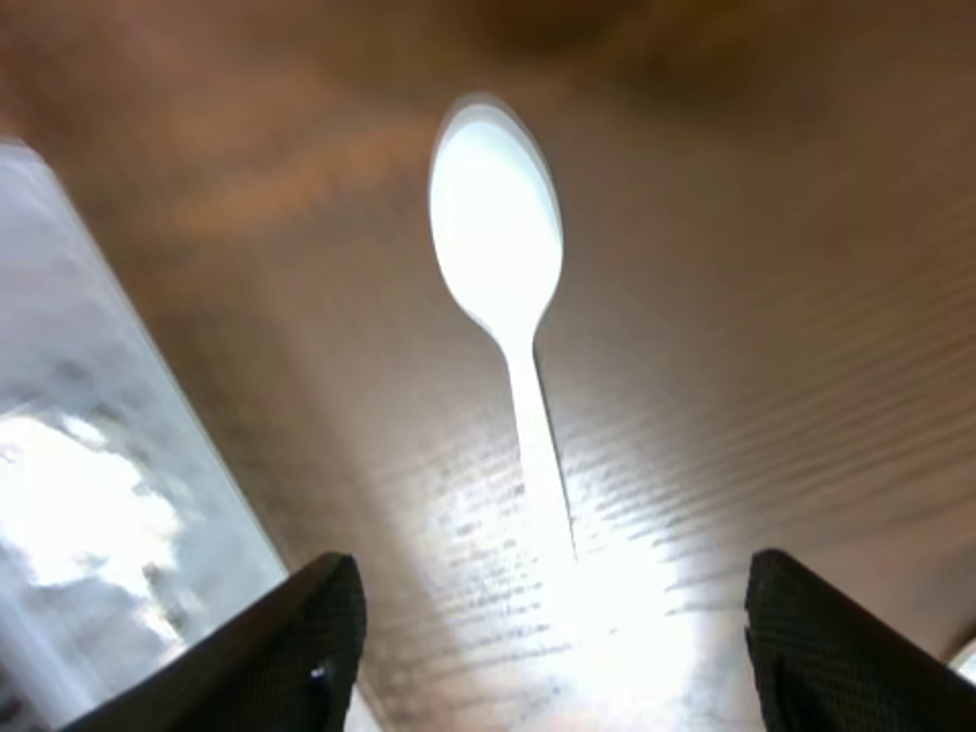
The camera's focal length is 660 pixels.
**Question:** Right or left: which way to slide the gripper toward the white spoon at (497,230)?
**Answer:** left

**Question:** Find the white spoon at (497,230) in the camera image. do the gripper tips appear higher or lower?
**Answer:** Lower

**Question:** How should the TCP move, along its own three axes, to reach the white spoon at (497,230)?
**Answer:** Left 1.4 centimeters, up 2.5 centimeters and forward 12.3 centimeters

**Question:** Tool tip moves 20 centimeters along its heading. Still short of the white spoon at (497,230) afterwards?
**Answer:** No

